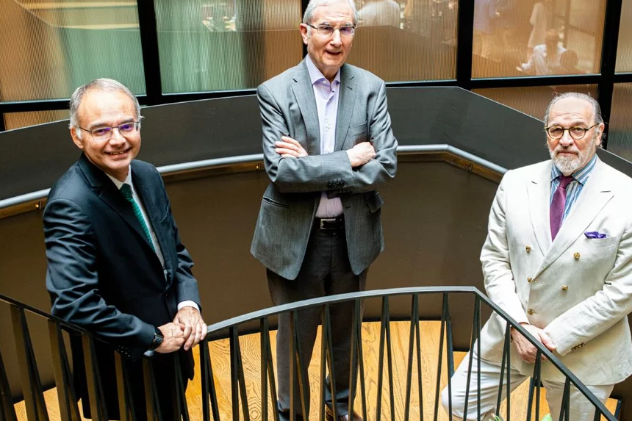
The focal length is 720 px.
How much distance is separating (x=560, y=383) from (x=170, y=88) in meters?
2.47

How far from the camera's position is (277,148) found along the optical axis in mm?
2643

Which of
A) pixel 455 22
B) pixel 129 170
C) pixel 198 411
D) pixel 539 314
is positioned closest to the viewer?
pixel 129 170

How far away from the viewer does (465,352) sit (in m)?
4.00

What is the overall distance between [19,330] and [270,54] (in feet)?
7.81

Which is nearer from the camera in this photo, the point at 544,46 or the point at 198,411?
the point at 198,411

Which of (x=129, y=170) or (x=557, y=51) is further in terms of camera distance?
(x=557, y=51)

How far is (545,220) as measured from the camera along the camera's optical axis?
2535mm

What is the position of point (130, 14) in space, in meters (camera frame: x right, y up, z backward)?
(-0.95, 1.01, -3.70)

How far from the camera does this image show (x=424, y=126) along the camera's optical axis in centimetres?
379

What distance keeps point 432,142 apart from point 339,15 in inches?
52.4

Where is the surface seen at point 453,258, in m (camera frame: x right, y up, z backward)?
(0.76, -0.27, -3.93)

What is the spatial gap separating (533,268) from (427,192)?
1361mm

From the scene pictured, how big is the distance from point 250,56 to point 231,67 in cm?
12

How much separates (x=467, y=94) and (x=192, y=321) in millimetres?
2115

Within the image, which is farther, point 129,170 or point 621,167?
point 621,167

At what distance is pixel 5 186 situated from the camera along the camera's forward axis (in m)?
3.15

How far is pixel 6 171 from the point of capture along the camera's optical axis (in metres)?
3.16

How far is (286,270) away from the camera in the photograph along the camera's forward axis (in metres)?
2.70

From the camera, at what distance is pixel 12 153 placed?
316 centimetres

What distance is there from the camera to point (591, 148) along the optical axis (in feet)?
8.14

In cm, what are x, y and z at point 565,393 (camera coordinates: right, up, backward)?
(80, -59, -227)

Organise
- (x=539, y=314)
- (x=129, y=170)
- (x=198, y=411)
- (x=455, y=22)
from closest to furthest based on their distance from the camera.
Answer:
1. (x=129, y=170)
2. (x=539, y=314)
3. (x=198, y=411)
4. (x=455, y=22)
